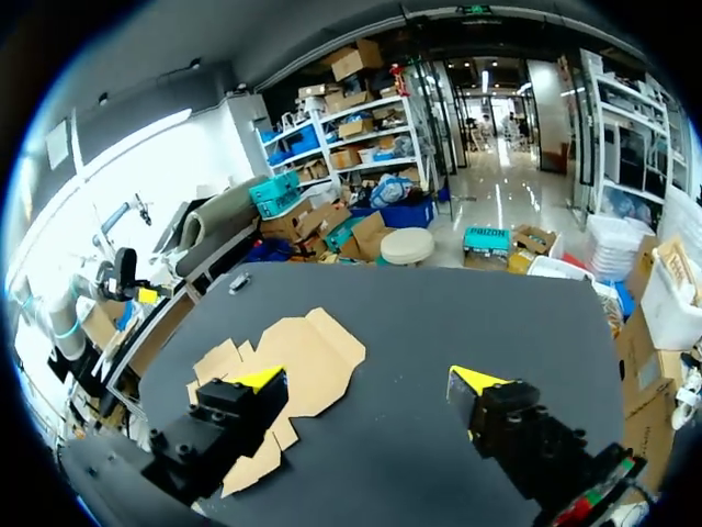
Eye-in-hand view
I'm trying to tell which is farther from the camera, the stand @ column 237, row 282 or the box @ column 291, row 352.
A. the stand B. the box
A
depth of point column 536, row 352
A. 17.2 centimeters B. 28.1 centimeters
B
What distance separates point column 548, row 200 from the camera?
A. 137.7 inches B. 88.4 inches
B
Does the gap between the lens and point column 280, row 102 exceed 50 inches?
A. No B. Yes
B
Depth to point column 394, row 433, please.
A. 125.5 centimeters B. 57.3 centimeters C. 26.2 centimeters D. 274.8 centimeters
C
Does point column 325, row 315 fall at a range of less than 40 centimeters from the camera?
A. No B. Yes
A
